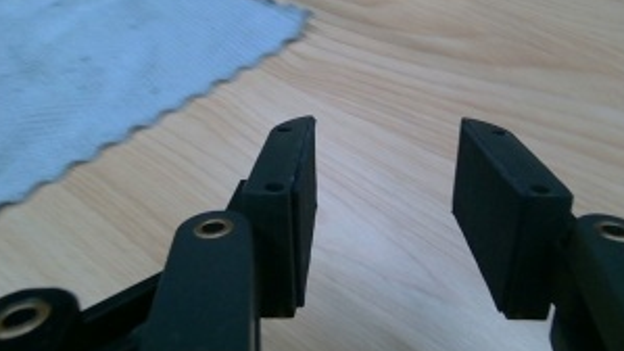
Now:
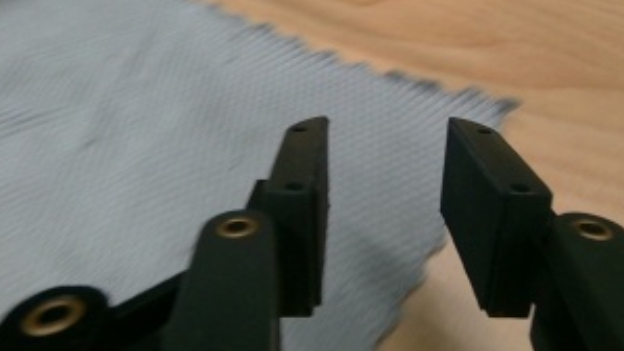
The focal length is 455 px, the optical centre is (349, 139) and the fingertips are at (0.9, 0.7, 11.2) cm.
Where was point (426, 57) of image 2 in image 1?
[418, 42]
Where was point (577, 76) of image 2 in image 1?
[534, 59]
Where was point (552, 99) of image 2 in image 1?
[514, 73]
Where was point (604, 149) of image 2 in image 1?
[552, 107]
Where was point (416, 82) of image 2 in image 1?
[408, 58]
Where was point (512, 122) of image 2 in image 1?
[483, 87]
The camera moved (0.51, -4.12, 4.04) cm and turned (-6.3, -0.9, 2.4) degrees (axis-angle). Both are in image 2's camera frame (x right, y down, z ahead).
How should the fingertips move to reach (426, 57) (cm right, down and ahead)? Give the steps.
Match in image 1: (418, 42)
Lens distortion: small
Corrected for the turn = (418, 42) rotated by (6.3, 0.9, -2.4) degrees = (422, -15)
Disparity in y = -15 − 57 = -72 px
Pixels from centre = -15 − 139 = -154 px
Depth = (focal length × move down − pixels from centre × move ahead) / disparity = (455 × (-4.12) − (-154) × 4.04) / (-72) = (-1874.6 − (-622.16)) / (-72) = -1252.44 / (-72) = 17.4 cm
Right of the camera = (x − centre x) × depth / focal length = (426 − 349) × 17.4 / 455 = 2.9 cm
Down from the camera = (y − centre y) × depth / focal length = (57 − 139) × 17.4 / 455 = -3.1 cm
Offset = (right, down, depth) − fingertips = (2.9, -3.1, 17.4) − (0.9, 0.7, 11.2) = (2.0, -3.8, 6.2) cm
Would closing now pinch that exact spot? no
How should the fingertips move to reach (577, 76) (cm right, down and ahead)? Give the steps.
Match in image 1: (534, 59)
Lens distortion: small
Corrected for the turn = (534, 59) rotated by (6.3, 0.9, -2.4) degrees = (543, -3)
Disparity in y = -3 − 76 = -79 px
Pixels from centre = -3 − 139 = -142 px
Depth = (focal length × move down − pixels from centre × move ahead) / disparity = (455 × (-4.12) − (-142) × 4.04) / (-79) = (-1874.6 − (-573.68)) / (-79) = -1300.92 / (-79) = 16.5 cm
Right of the camera = (x − centre x) × depth / focal length = (577 − 349) × 16.5 / 455 = 8.3 cm
Down from the camera = (y − centre y) × depth / focal length = (76 − 139) × 16.5 / 455 = -2.3 cm
Offset = (right, down, depth) − fingertips = (8.3, -2.3, 16.5) − (0.9, 0.7, 11.2) = (7.4, -3.0, 5.3) cm
Would closing now pinch that exact spot? no
